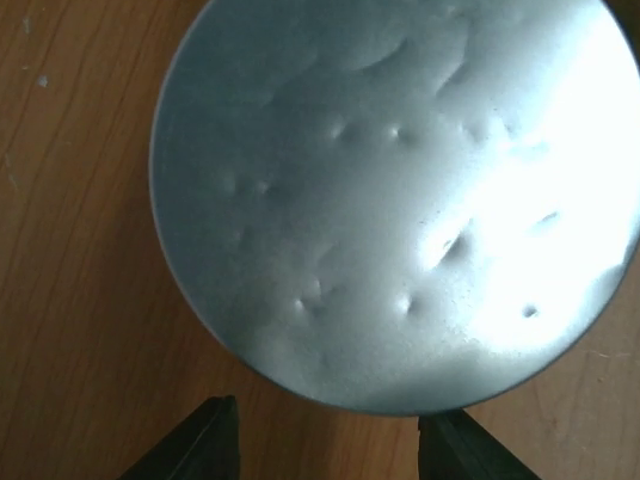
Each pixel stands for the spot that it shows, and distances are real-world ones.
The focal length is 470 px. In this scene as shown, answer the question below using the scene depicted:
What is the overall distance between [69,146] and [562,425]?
186mm

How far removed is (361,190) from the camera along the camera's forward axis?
0.077 metres

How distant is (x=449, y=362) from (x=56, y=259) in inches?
5.54

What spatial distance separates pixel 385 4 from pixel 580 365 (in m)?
0.117

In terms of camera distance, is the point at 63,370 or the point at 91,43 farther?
the point at 91,43

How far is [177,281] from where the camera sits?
0.078 m

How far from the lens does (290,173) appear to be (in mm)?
77

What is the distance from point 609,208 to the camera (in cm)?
7.6

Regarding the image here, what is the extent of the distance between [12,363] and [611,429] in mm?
191

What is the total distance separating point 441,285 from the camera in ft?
0.249

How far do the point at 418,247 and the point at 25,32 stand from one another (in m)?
0.180

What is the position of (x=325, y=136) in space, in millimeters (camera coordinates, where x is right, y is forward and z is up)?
(1, 77, 17)

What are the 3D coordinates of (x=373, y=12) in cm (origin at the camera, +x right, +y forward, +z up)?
(0.9, 7.7, 3.7)

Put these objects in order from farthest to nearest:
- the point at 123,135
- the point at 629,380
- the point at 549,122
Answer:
the point at 123,135 → the point at 629,380 → the point at 549,122

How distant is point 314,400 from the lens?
0.078m

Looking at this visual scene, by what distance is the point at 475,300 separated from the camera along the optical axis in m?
0.076

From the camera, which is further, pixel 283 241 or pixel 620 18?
pixel 620 18

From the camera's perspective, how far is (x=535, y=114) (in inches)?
3.01

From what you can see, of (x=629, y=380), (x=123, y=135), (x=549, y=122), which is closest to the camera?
(x=549, y=122)

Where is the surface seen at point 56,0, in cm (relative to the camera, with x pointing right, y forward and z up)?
(-9.9, 17.8, 9.0)

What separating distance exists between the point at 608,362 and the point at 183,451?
0.126 metres

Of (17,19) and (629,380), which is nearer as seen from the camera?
(629,380)

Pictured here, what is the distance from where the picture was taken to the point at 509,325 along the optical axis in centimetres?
7.6
